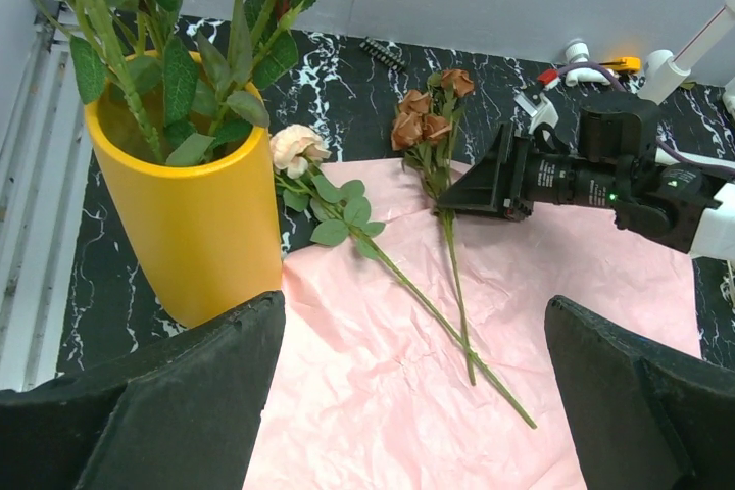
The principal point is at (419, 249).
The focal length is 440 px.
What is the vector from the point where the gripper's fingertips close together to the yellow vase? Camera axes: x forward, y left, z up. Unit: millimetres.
(98, 123, 39)
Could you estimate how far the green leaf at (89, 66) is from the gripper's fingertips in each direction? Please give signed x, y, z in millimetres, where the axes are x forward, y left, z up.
(50, 149, 101)
